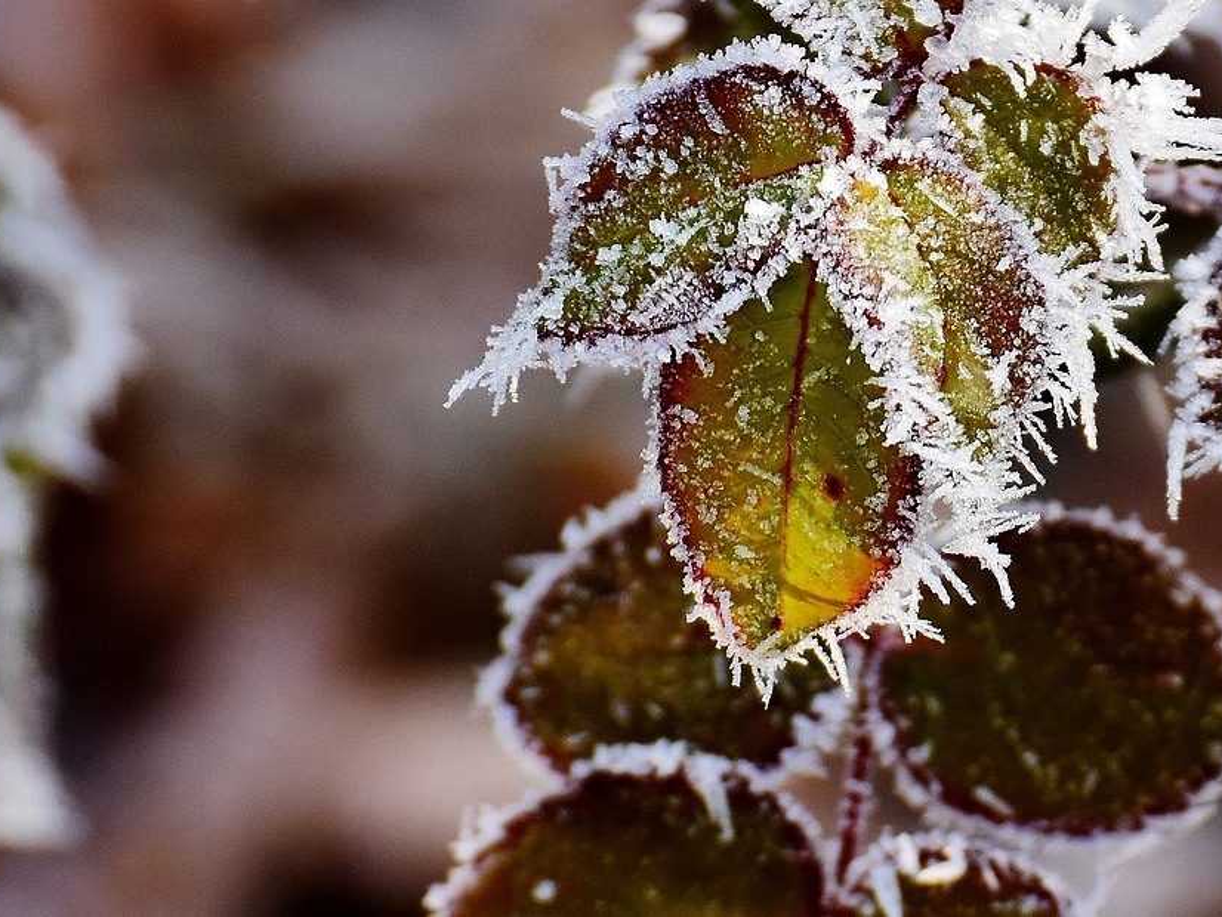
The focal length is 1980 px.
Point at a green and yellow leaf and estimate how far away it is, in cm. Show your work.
Pixel: (786, 476)
Edge pixels: (770, 290), (804, 651)
Span in the image = sqrt((804 - 770)**2 + (651 - 290)**2) = 363 px
Actual span ~ 2.1 cm
Distance = focal length * actual span / span in the image = 1980 * 2.1 / 363 = 11.5 cm
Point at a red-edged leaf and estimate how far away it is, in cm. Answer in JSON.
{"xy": [1071, 689], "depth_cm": 13.9}
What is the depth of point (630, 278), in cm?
11.3
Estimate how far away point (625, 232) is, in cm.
11.3
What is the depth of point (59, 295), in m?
0.203
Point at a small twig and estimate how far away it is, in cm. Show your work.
Pixel: (857, 780)
Edge pixels: (845, 883), (870, 647)
Span in the image = sqrt((870 - 845)**2 + (883 - 647)**2) = 237 px
Actual span ~ 1.7 cm
Distance = focal length * actual span / span in the image = 1980 * 1.7 / 237 = 14.2 cm
